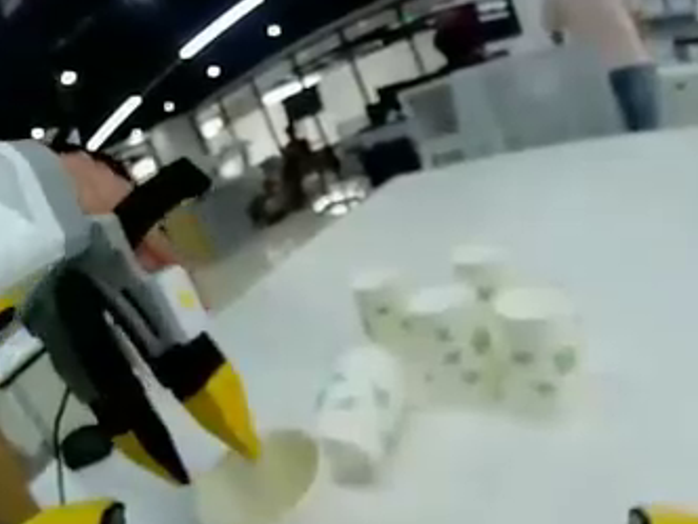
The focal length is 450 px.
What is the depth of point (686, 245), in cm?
39.9
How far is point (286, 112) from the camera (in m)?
4.657
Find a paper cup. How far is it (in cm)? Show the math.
Position in the image: (360, 402)
Endpoints: (316, 414), (404, 414)
Apparent span = 404 − 316 = 88 px
Real span ≈ 6.2 cm
Depth = focal length × real span ÷ apparent span = 450 × 6.2 ÷ 88 = 31.7 cm
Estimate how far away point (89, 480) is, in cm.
41.9
